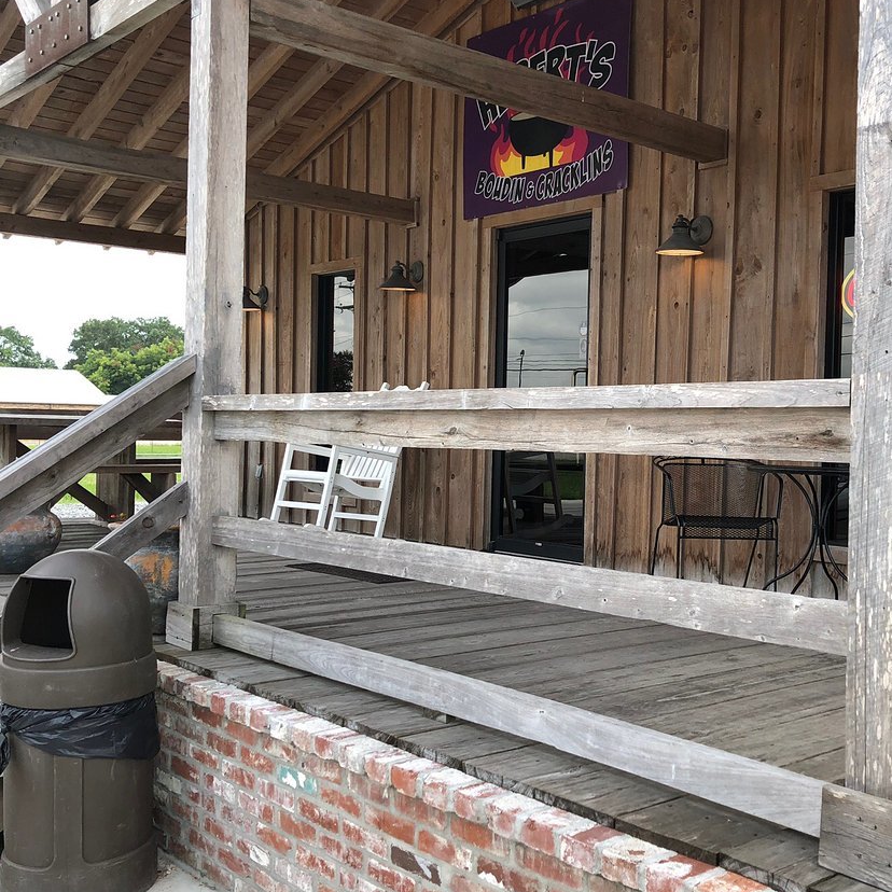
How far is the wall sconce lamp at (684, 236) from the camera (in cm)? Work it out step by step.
Edges: (657, 254), (712, 222)
True span: about 30.9 cm
Span in pixels = sqrt((712 - 657)^2 + (254 - 222)^2) = 64 px
Focal length: about 1070 px
Distance from the camera = focal length * true span / span in pixels = 1070 * 30.9 / 64 = 516.6 cm
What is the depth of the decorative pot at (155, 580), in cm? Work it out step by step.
Edges: (160, 535), (160, 636)
True span: about 36.1 cm
Span in pixels = 636 - 535 = 101 px
Distance from the camera = focal length * true span / span in pixels = 1070 * 36.1 / 101 = 382.4 cm
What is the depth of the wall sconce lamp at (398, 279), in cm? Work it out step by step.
Edges: (381, 283), (423, 283)
True span: about 26.9 cm
Span in pixels = 423 - 381 = 42 px
Distance from the camera = focal length * true span / span in pixels = 1070 * 26.9 / 42 = 685.3 cm
